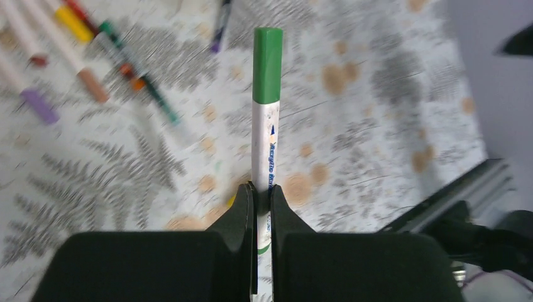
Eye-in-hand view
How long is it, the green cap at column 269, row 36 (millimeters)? I'd guess 30 millimeters.
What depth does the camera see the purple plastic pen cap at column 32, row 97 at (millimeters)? It's roughly 221 millimeters from the lens.
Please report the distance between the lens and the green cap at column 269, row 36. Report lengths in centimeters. About 11 centimeters from the camera.
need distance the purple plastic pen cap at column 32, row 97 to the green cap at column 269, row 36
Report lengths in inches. It's about 9 inches.
